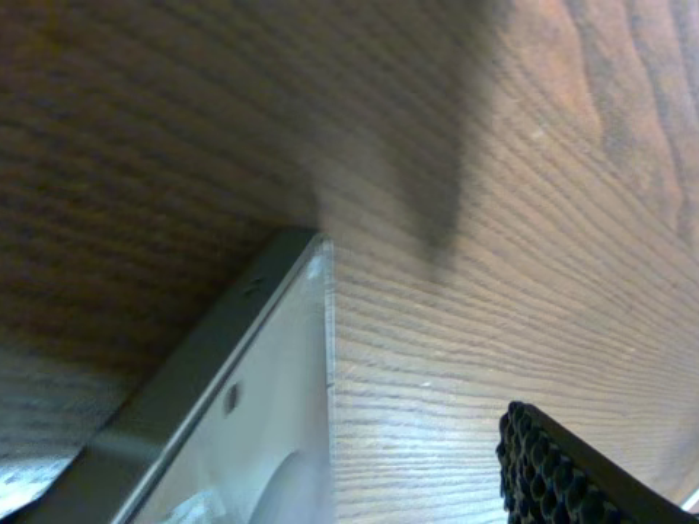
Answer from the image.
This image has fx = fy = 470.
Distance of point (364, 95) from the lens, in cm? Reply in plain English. It's about 8.8 centimetres away.
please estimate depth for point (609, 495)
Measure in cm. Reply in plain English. I'd estimate 6.1 centimetres.
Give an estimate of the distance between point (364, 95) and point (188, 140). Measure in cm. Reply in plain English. I'd say 3.3 centimetres.
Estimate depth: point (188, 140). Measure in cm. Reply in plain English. It's roughly 7.4 centimetres from the lens.
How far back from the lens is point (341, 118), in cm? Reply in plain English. It's about 8.7 centimetres away.
